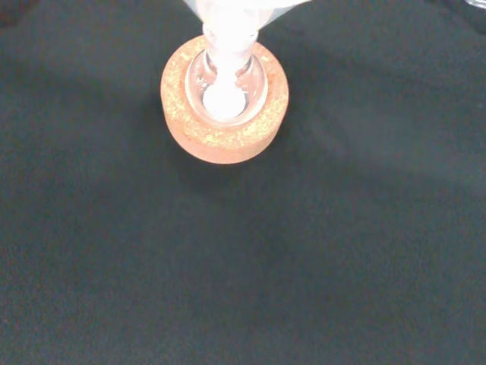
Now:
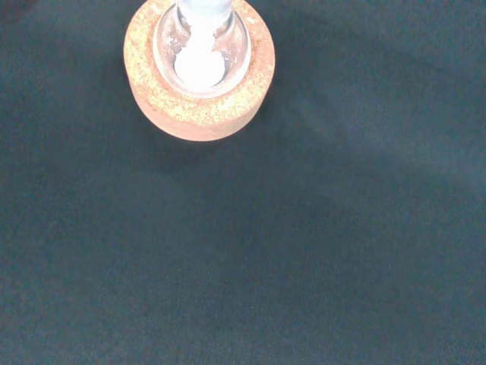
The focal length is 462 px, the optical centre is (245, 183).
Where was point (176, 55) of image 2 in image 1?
[204, 92]
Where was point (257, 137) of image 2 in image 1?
[277, 157]
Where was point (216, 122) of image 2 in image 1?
[242, 145]
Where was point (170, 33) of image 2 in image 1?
[199, 74]
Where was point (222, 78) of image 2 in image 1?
[244, 109]
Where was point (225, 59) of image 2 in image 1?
[245, 92]
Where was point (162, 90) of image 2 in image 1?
[195, 122]
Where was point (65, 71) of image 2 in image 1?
[110, 113]
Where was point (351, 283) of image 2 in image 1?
[372, 280]
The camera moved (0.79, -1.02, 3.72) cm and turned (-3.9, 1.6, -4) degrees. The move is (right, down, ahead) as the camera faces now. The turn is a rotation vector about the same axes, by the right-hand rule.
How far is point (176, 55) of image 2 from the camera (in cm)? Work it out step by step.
Same point in image 1: (204, 92)
Lens distortion: small
Without the rotation = (204, 92) rotated by (3.9, -1.6, 4) degrees = (198, 55)
Parallax in x = 198 - 176 = 22 px
Pixels from centre = 198 - 245 = -47 px
Depth = (focal length * move right - pixels from centre * move ahead) / parallax = (462 * 0.79 - (-47) * 3.72) / 22 = (364.98 - (-174.84)) / 22 = 539.82 / 22 = 24.5 cm
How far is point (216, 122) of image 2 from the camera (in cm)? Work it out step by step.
Same point in image 1: (242, 145)
Lens distortion: small
Without the rotation = (242, 145) rotated by (3.9, -1.6, 4) degrees = (233, 113)
Parallax in x = 233 - 216 = 17 px
Pixels from centre = 233 - 245 = -12 px
Depth = (focal length * move right - pixels from centre * move ahead) / parallax = (462 * 0.79 - (-12) * 3.72) / 17 = (364.98 - (-44.64)) / 17 = 409.62 / 17 = 24.1 cm
